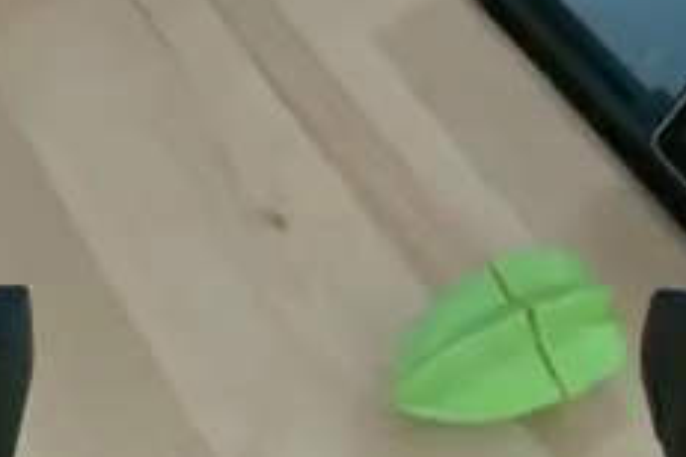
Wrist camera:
### Estimate the physical length of the green fruit at x=509, y=336 from the picture. Use cm. No need to be exact.
8 centimetres

### Measure the width of the green fruit at x=509, y=336 from the image. Use cm. No need to be exact.
5 centimetres

### So how far away from us is the green fruit at x=509, y=336 in this picture (cm)? No need to be exact.
31 centimetres

